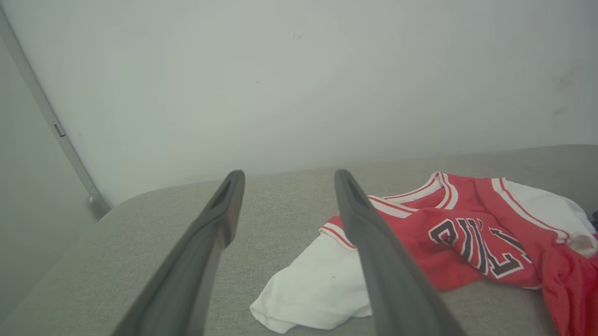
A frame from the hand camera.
The Euclidean distance from the garment at pixel (x=467, y=234) to the pale wall at pixel (x=299, y=70) measures 474 millimetres.
The pale wall at pixel (x=299, y=70) appears at a camera distance of 555 millimetres.
A straight line from the surface at (x=117, y=46) to the surface at (x=368, y=152) would be 685 millimetres long.
Measured from the camera, the garment at pixel (x=467, y=234) is 221 millimetres away.
